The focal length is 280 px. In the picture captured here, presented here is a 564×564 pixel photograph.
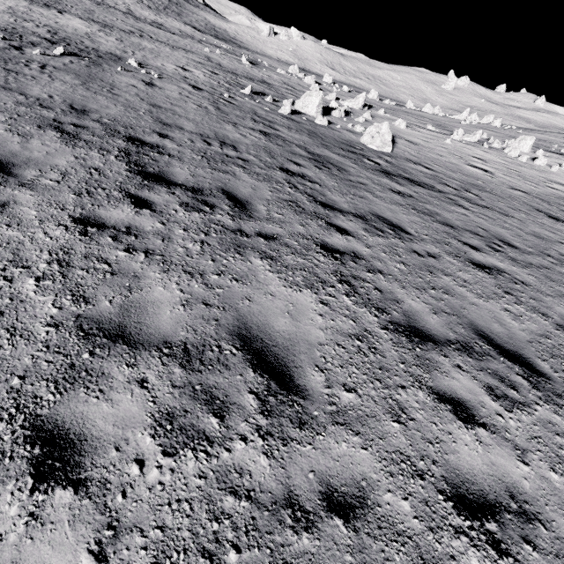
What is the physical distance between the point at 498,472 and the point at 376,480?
1.48 meters

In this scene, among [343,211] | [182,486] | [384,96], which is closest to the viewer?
[182,486]

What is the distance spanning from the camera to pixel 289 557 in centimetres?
204

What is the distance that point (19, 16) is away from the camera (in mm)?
16734

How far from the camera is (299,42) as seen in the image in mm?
73938

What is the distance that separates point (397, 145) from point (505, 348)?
1547cm

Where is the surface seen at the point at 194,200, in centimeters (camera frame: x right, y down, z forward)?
(-176, -164, 567)

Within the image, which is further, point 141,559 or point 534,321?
point 534,321

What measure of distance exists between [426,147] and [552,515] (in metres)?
20.3

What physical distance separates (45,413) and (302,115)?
18.5m

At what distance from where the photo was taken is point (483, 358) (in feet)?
14.2

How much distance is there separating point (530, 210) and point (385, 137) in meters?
7.53

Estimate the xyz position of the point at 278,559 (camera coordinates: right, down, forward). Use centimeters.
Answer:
(-2, 199, 202)

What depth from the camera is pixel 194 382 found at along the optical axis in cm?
284

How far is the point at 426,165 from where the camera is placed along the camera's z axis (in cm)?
1445

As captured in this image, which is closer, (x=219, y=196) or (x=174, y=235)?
(x=174, y=235)

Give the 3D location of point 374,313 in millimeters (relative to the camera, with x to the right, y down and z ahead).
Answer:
(1454, 494, 4453)

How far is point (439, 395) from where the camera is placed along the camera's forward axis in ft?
11.7

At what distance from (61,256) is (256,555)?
385cm

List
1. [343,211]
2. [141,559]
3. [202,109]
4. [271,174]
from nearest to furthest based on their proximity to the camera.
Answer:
1. [141,559]
2. [343,211]
3. [271,174]
4. [202,109]

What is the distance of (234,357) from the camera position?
319 centimetres

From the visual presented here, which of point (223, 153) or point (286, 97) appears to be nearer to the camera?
point (223, 153)

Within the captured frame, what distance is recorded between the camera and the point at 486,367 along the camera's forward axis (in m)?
4.18
